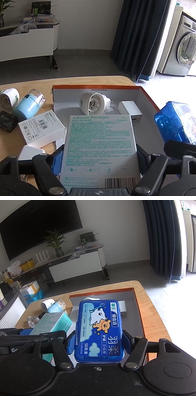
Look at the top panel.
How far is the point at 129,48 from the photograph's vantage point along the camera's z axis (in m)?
1.365

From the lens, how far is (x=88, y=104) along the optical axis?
0.930ft

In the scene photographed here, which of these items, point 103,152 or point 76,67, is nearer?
point 103,152

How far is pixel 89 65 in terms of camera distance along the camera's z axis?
1.503 meters

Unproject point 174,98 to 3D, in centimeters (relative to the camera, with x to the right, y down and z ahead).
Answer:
(76.4, -0.7, 131.0)

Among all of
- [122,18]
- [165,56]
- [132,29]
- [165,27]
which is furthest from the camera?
[165,56]

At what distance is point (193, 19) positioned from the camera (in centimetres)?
130.6

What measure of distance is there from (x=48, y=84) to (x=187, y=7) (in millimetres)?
2628

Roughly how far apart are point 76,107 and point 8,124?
160 millimetres

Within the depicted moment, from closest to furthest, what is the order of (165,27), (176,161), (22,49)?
(176,161) < (22,49) < (165,27)

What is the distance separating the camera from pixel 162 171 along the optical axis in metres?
0.070

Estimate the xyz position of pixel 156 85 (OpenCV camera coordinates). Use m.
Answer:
(0.613, -0.140, 1.435)

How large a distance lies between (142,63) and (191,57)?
3.255 ft

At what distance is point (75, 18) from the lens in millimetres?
1406

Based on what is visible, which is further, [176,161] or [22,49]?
[22,49]

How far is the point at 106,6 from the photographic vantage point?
4.649ft

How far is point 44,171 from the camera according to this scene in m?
0.071

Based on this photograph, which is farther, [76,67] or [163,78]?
[163,78]

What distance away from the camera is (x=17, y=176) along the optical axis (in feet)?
0.208

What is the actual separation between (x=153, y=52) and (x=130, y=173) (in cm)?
130.8

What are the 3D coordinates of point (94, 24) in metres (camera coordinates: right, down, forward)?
(-0.037, -0.846, 1.528)

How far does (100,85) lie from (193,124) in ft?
0.784

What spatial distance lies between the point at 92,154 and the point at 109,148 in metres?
0.016
